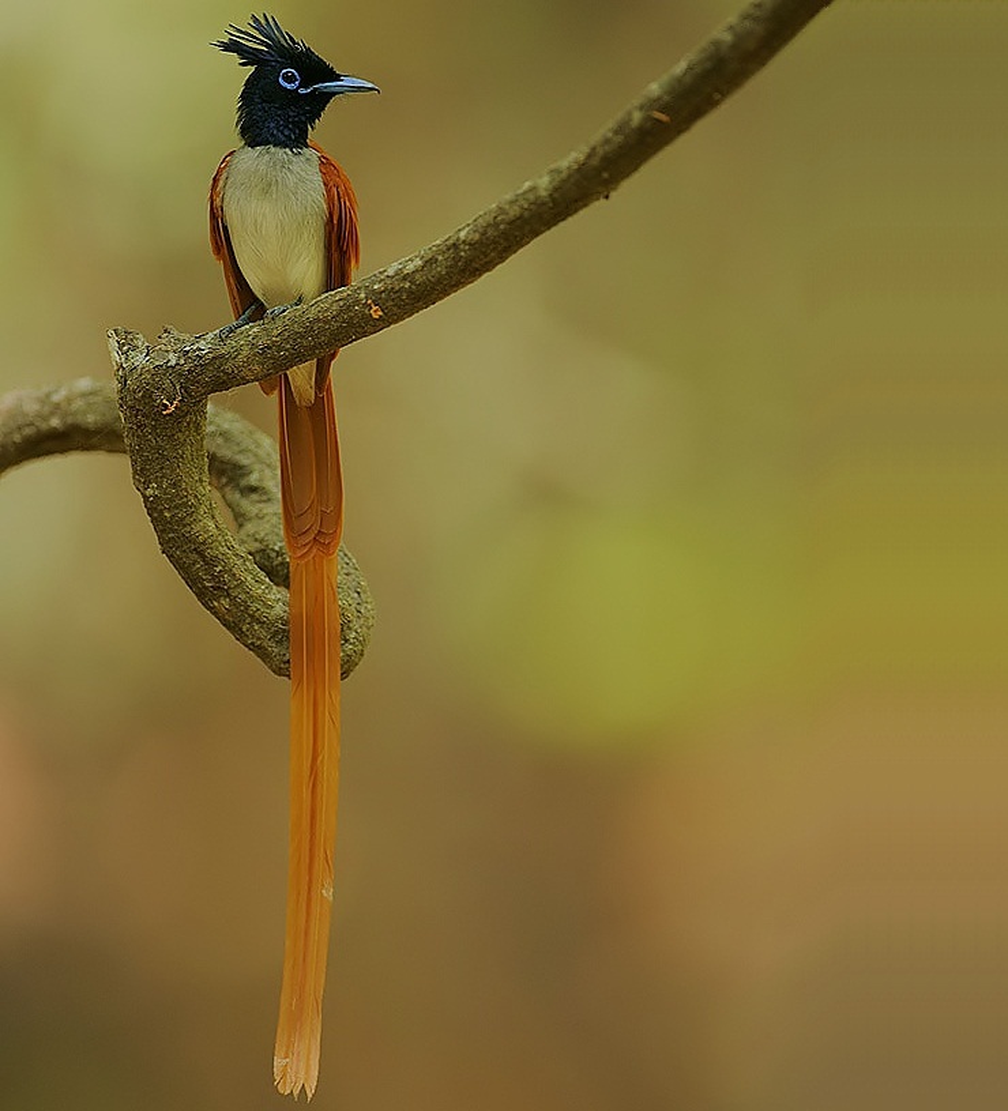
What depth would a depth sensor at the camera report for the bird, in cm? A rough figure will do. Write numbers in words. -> Seventy-six centimetres
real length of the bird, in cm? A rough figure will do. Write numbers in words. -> Forty-one centimetres
